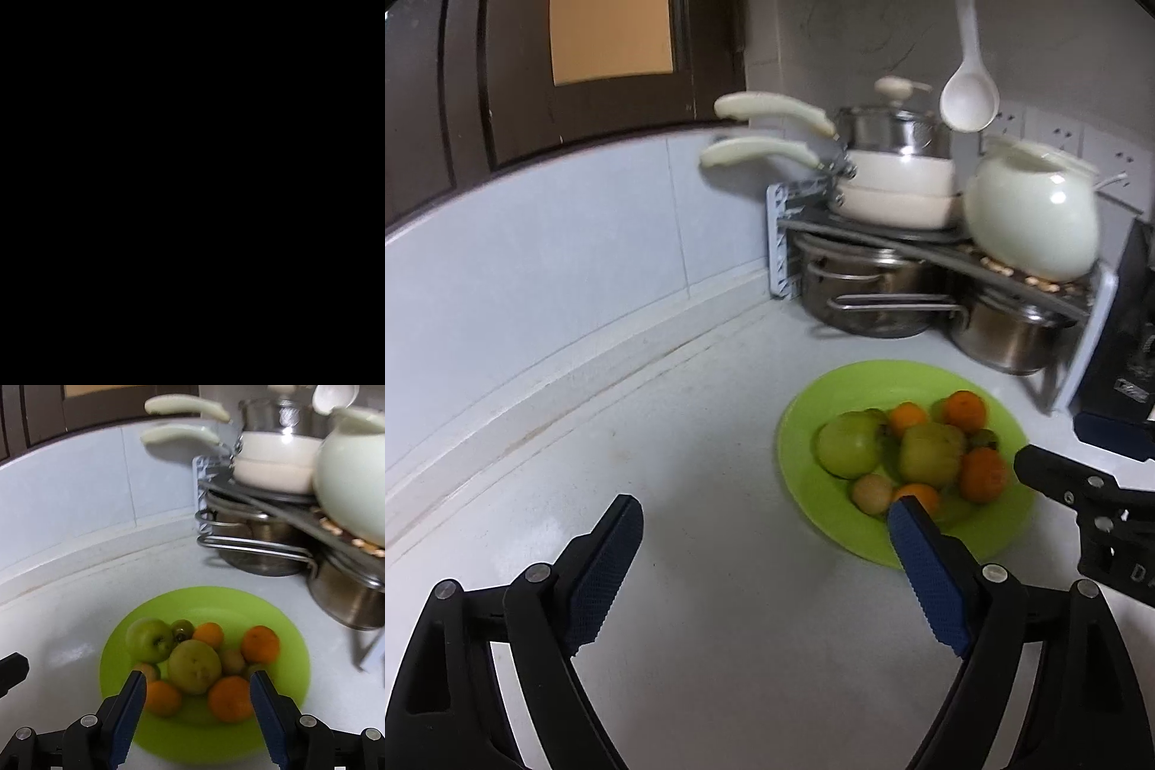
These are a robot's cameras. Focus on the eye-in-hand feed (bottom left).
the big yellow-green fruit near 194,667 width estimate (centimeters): 4.6
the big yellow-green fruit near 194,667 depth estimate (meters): 0.194
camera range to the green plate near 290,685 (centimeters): 20.7
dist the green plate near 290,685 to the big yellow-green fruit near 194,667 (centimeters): 9.6
